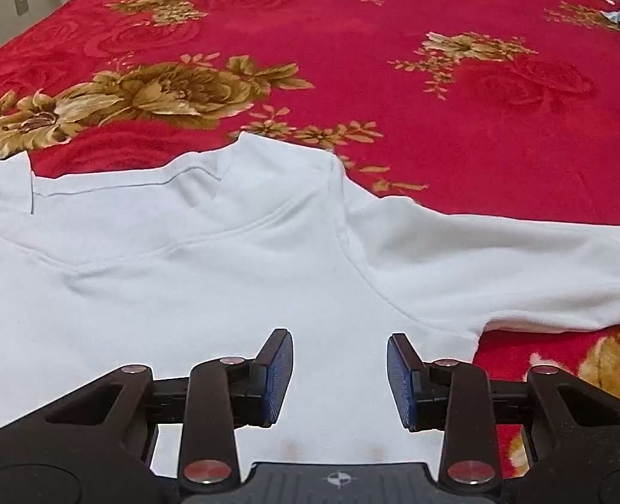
Has the red bedspread at x=405, y=33 got more than 30 centimeters of space between it and the camera? Answer yes or no. -> Yes.
When you look at this picture and think about how far things are from the camera, which would you say is nearer, the surface at x=75, y=64 or the surface at x=471, y=244? -> surface at x=471, y=244
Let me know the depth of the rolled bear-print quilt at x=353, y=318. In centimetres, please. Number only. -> Rolled bear-print quilt not found.
